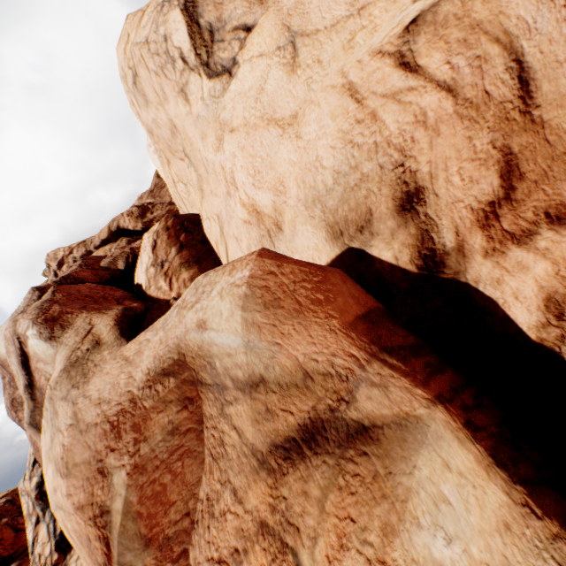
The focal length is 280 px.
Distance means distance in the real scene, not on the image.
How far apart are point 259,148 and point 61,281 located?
948 cm

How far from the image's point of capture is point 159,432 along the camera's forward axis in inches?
167

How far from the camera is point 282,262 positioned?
12.3 ft

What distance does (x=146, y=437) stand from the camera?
4250 millimetres

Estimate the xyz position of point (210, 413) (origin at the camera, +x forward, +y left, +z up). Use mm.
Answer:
(4176, 1077, -1925)

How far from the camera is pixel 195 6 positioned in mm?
7262

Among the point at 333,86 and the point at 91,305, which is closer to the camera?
the point at 333,86

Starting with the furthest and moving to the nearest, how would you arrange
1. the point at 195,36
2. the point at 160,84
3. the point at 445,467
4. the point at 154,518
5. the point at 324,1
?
1. the point at 160,84
2. the point at 195,36
3. the point at 324,1
4. the point at 154,518
5. the point at 445,467

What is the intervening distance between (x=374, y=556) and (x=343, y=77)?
614cm

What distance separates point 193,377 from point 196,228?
220 inches

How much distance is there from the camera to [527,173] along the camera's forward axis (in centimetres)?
312

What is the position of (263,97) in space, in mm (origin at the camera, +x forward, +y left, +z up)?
(5859, 394, 3836)

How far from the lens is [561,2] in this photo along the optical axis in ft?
9.73

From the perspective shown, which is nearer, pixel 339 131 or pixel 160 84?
pixel 339 131

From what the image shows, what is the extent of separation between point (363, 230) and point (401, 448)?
2740 mm

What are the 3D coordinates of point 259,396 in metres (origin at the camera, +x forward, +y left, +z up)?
(3.65, 0.30, -1.47)

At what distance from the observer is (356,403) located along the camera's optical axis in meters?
3.27

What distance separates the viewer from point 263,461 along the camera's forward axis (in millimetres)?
3674

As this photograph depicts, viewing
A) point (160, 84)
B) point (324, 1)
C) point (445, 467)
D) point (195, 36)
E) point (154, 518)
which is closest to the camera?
point (445, 467)

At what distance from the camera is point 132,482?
4129 mm

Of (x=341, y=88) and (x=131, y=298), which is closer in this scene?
(x=341, y=88)

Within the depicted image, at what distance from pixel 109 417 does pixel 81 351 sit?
199 centimetres

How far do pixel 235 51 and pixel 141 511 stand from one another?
361 inches
